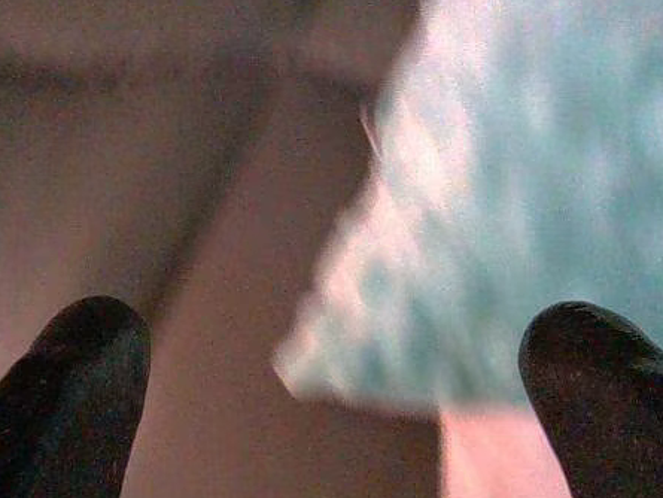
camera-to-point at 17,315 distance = 22.0 cm
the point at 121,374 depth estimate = 8.8 cm
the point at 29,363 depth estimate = 7.5 cm
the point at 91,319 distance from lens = 9.0 cm
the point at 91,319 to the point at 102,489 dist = 2.5 cm
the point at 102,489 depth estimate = 7.8 cm
